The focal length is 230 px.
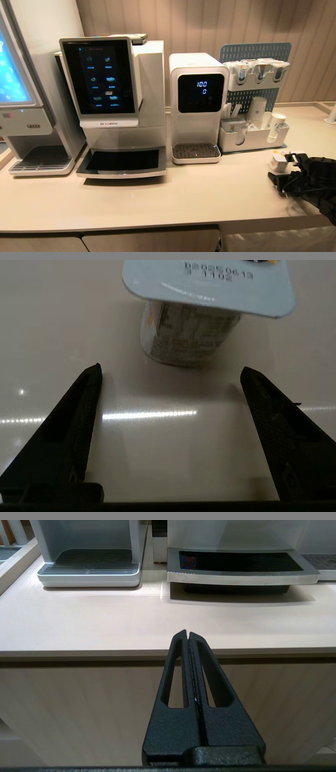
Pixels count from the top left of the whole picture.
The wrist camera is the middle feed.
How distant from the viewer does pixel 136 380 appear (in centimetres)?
13.0

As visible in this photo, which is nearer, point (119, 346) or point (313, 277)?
point (119, 346)

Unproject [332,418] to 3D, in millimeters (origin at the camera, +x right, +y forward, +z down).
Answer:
(93, 134, 19)

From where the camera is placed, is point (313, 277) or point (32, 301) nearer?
point (32, 301)

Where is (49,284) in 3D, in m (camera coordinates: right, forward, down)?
(-0.075, 0.139, -0.064)

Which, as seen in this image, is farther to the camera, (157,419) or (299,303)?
(299,303)

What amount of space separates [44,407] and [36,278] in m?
0.09

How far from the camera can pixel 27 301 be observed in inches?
5.22

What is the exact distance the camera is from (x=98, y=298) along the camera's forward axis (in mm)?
141

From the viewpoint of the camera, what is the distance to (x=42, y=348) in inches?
4.89

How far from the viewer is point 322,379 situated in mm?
147

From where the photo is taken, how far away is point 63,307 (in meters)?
0.14

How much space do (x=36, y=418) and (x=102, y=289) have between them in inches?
3.49

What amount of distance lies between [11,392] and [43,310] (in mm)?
52

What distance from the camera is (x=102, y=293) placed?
14.3 centimetres

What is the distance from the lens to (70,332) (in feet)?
0.43

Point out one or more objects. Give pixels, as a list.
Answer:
- cup (187, 333)

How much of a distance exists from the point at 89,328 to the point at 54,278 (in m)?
0.04
